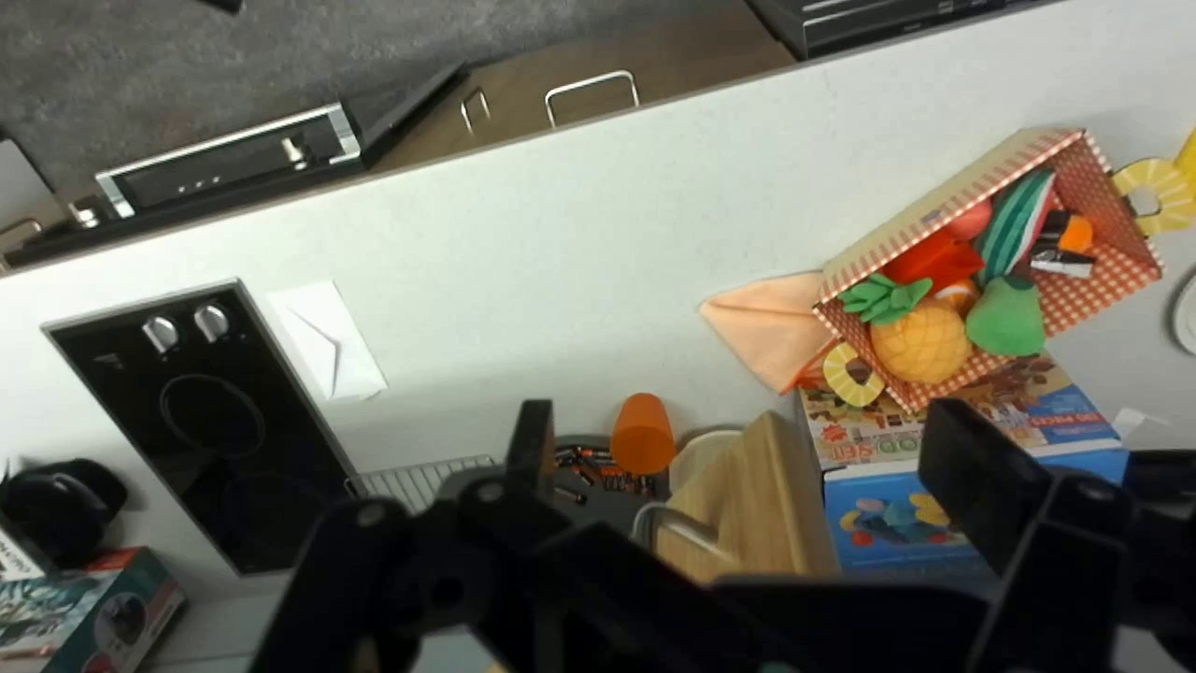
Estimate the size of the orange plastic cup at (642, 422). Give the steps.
True size ≈ 9.9 cm
Edge pixels: (642, 393), (642, 474)
Apparent size = 474 − 393 = 81 px
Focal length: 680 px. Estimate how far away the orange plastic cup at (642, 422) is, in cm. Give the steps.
Depth = focal length × true size / apparent size = 680 × 9.9 / 81 = 83.1 cm
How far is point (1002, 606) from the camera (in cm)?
8.0
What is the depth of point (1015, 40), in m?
0.626
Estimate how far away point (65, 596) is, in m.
1.073
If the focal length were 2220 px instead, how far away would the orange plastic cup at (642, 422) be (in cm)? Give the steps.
Depth = focal length × true size / apparent size = 2220 × 9.9 / 81 = 271.3 cm
